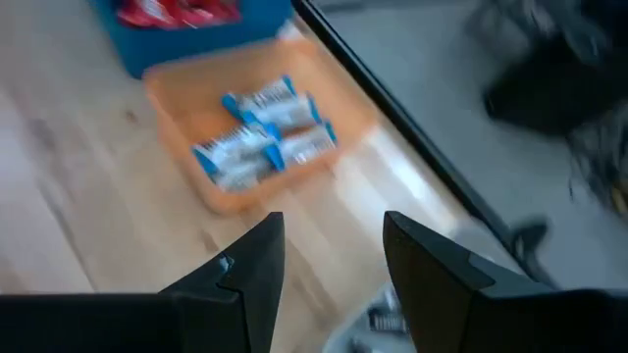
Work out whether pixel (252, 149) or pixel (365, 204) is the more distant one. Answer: pixel (365, 204)
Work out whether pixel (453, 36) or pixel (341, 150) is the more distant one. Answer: pixel (453, 36)
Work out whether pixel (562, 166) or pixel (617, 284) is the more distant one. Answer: pixel (562, 166)
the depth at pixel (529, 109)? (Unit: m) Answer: about 2.02 meters
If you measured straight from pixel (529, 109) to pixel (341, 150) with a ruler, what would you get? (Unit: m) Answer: about 2.22 meters
